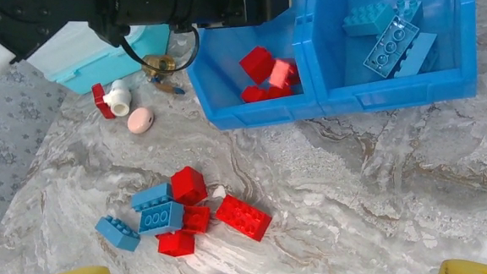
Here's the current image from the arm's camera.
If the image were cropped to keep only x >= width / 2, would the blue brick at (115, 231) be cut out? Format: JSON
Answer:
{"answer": "yes"}
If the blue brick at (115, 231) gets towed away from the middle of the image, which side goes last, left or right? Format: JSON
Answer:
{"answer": "right"}
